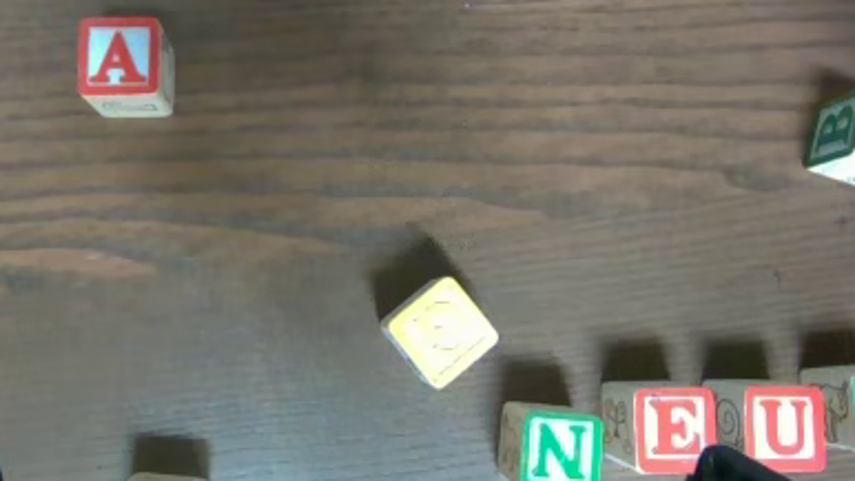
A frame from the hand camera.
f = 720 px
> Does the yellow-faced cube at 439,331 stretch wider than 1.8 centimeters? (yes/no)
yes
> How much is the distance from the green-lettered cube at 548,442 to the yellow-faced cube at 439,331? Give it in cm.
5.5 centimeters
